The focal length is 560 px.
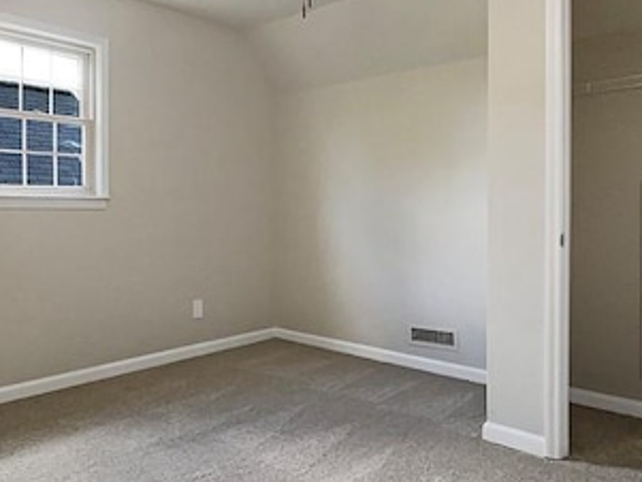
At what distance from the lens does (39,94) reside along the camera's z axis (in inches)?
131

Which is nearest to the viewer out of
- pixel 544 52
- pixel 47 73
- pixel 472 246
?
pixel 544 52

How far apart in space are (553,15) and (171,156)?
2.58m

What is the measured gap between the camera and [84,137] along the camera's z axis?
11.7 ft

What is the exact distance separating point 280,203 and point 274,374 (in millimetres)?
1651

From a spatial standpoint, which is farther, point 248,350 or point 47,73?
point 248,350

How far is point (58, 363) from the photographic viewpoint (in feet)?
11.1

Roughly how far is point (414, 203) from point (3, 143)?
2.85m

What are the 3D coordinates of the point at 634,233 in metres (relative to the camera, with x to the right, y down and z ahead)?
(1.72, -0.05, 3.51)

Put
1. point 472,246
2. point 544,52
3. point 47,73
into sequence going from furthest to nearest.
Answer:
1. point 472,246
2. point 47,73
3. point 544,52

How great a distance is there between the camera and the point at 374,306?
451cm

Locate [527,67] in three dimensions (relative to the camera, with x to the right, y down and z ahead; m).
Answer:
(0.93, -0.82, 2.80)

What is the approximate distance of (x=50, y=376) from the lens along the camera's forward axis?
11.0 feet

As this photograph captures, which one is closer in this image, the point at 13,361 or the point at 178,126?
the point at 13,361

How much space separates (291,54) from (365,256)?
1741mm

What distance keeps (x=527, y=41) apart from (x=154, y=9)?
2.52 metres

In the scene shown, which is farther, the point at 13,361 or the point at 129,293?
the point at 129,293

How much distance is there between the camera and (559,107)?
2731 millimetres

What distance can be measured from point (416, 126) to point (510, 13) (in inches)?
57.2

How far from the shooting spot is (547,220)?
2783 mm

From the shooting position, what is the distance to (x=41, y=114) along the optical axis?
131 inches

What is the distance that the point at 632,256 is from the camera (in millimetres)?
3533

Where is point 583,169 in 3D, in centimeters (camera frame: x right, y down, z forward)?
(151, -44, 363)
